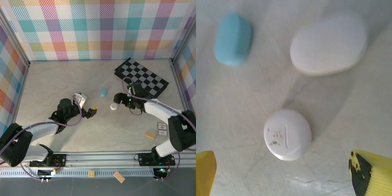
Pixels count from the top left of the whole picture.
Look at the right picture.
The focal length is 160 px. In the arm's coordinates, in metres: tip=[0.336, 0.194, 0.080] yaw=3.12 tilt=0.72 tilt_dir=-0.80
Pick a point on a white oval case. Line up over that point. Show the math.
White oval case: at (329, 43)
Where the gripper would land: (320, 136)
Offset right in the picture ~ 0.017 m
Offset up in the picture ~ 0.076 m
Picture right, in the arm's axes = (cos(yaw), sin(yaw)) = (cos(3.12), sin(3.12)) = (-1.000, 0.022)
Picture up, in the arm's axes = (-sin(yaw), cos(yaw)) = (-0.022, -1.000)
Move = offset right * picture right + offset up * picture up = 0.017 * (-1.000, 0.022) + 0.076 * (-0.022, -1.000) = (-0.019, -0.076) m
New position = tip + move = (0.336, 0.194) + (-0.019, -0.076) = (0.317, 0.118) m
Distance to move = sqrt((-0.019)**2 + (-0.076)**2) = 0.078 m
Lined up already (within 0.02 m)? 0.078 >= 0.02, so no
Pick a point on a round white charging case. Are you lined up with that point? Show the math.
Round white charging case: at (287, 134)
Where the gripper would land: (320, 136)
Offset right in the picture ~ -0.025 m
Offset up in the picture ~ 0.003 m
Picture right, in the arm's axes = (cos(yaw), sin(yaw)) = (cos(3.12), sin(3.12)) = (-1.000, 0.022)
Picture up, in the arm's axes = (-sin(yaw), cos(yaw)) = (-0.022, -1.000)
Move = offset right * picture right + offset up * picture up = -0.025 * (-1.000, 0.022) + 0.003 * (-0.022, -1.000) = (0.025, -0.004) m
New position = tip + move = (0.336, 0.194) + (0.025, -0.004) = (0.361, 0.190) m
Distance to move = sqrt(0.025**2 + (-0.004)**2) = 0.025 m
Lined up (within 0.02 m)? 0.025 >= 0.02, so no
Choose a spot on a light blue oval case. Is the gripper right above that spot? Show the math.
Light blue oval case: at (233, 38)
Where the gripper would land: (320, 136)
Offset right in the picture ~ -0.087 m
Offset up in the picture ~ 0.103 m
Picture right, in the arm's axes = (cos(yaw), sin(yaw)) = (cos(3.12), sin(3.12)) = (-1.000, 0.022)
Picture up, in the arm's axes = (-sin(yaw), cos(yaw)) = (-0.022, -1.000)
Move = offset right * picture right + offset up * picture up = -0.087 * (-1.000, 0.022) + 0.103 * (-0.022, -1.000) = (0.085, -0.105) m
New position = tip + move = (0.336, 0.194) + (0.085, -0.105) = (0.421, 0.089) m
Distance to move = sqrt(0.085**2 + (-0.105)**2) = 0.135 m
Lined up (within 0.02 m)? 0.135 >= 0.02, so no
